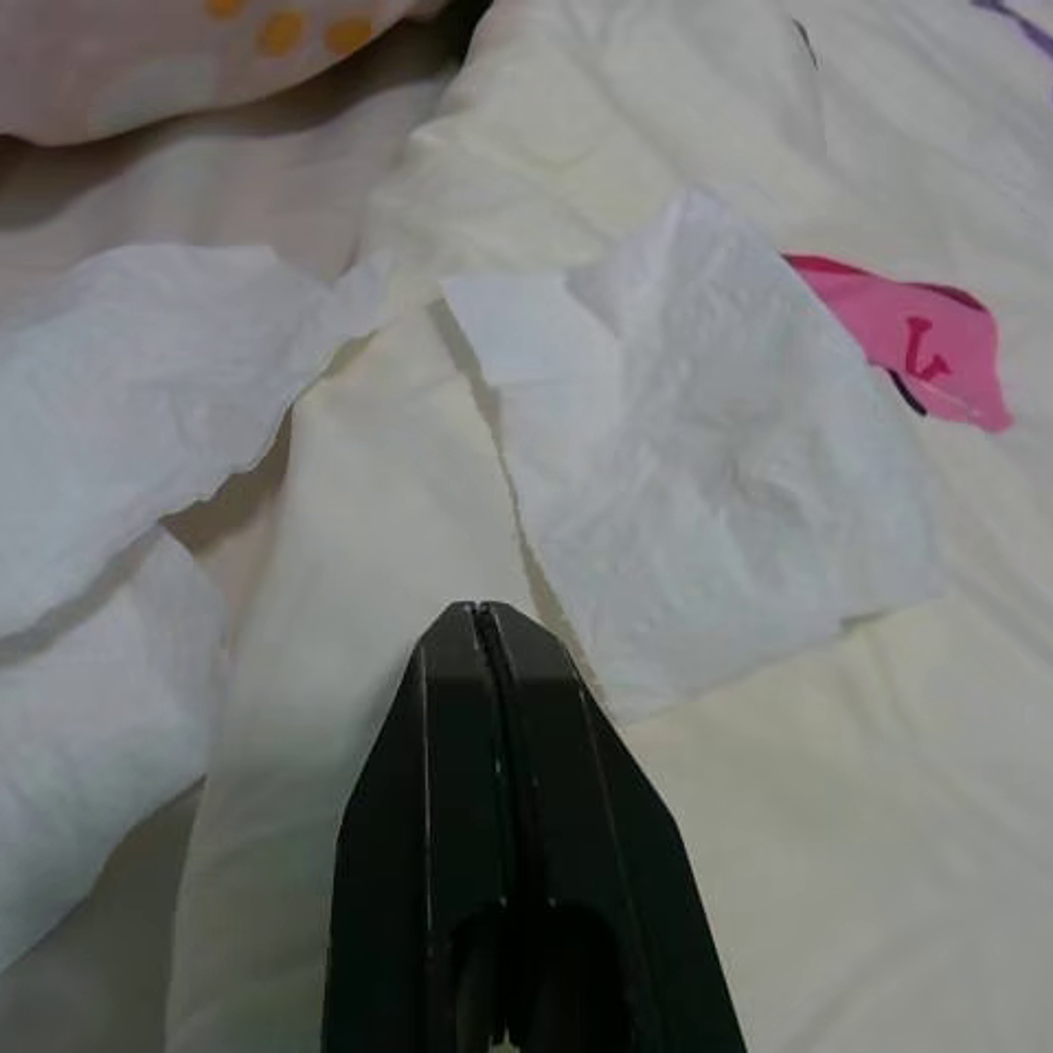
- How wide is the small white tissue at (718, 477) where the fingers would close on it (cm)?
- ~6.4 cm.
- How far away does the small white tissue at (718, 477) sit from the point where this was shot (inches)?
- ~6.0 in.
